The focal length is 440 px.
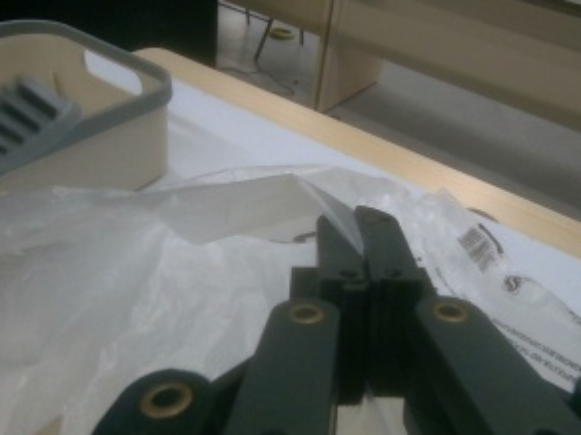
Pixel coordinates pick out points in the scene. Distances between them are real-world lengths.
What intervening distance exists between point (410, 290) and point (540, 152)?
2.232m

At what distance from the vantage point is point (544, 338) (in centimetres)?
26.7

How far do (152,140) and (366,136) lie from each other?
27.8 cm

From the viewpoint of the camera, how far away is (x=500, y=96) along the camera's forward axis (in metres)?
1.496

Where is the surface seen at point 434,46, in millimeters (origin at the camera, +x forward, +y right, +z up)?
(1528, 520, 616)

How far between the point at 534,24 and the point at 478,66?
0.707ft

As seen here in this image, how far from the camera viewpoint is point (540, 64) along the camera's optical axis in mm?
1363

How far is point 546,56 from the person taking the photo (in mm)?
1339

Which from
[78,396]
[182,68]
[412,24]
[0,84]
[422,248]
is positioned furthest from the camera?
[412,24]

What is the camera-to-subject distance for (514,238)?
1.295ft

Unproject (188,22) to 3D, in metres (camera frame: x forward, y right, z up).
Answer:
(1.570, -0.363, 0.699)

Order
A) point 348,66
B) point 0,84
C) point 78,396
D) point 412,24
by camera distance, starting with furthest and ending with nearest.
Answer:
point 348,66, point 412,24, point 0,84, point 78,396

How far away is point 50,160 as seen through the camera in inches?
11.61

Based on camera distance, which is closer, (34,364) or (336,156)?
(34,364)

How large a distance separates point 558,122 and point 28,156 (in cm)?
160.9

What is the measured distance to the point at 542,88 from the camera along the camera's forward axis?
1.402 meters

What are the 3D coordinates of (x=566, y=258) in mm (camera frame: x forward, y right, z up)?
(382, 253, -38)

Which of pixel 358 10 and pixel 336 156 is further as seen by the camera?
pixel 358 10

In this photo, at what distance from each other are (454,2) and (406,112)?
28.40 inches

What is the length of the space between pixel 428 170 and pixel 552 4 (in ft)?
3.734

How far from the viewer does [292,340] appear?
0.064 meters

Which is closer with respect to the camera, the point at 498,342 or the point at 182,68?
the point at 498,342

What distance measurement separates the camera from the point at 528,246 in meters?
0.389
